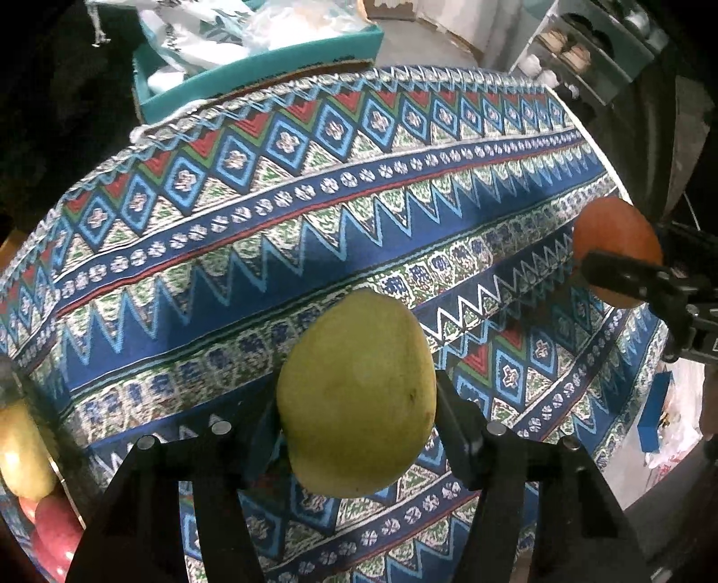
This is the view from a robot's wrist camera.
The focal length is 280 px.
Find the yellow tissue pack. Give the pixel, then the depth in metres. I'd need a view that shows the yellow tissue pack, and this one doesn't.
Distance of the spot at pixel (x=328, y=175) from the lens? I'd say 0.167 metres.
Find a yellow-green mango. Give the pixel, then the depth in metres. (x=357, y=393), 0.075 metres
